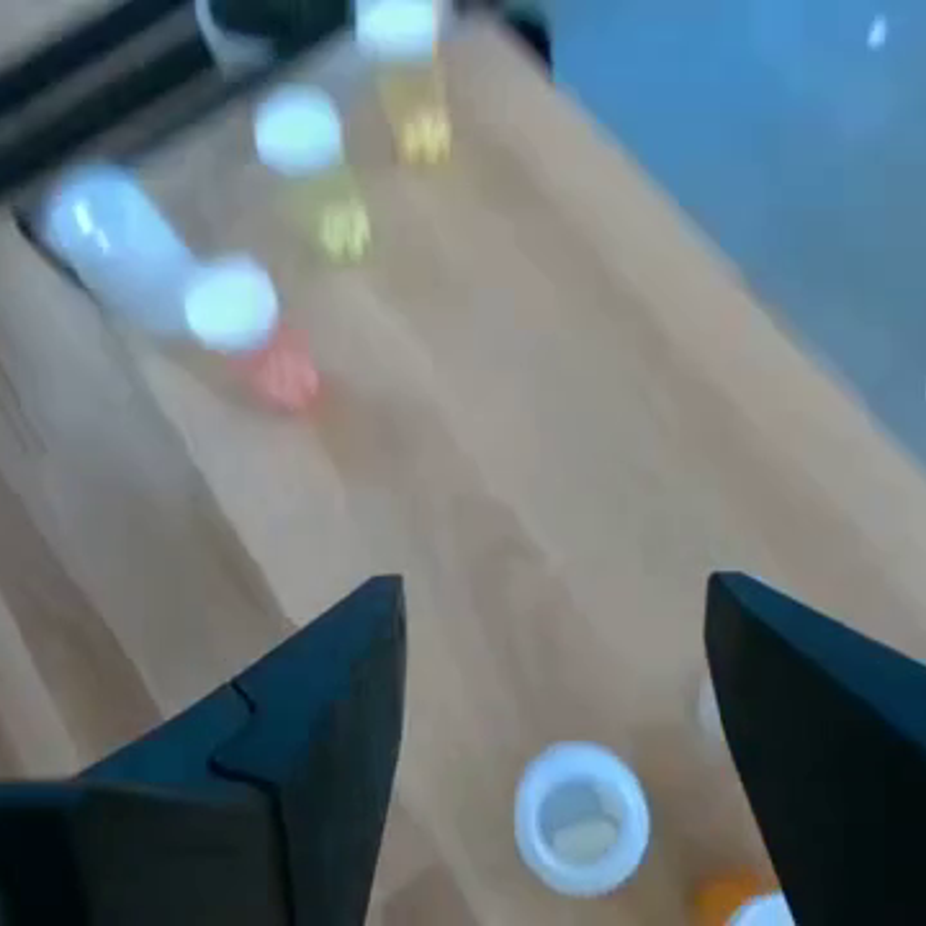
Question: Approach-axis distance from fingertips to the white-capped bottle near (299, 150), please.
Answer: about 0.18 metres

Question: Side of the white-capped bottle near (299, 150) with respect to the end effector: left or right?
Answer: left

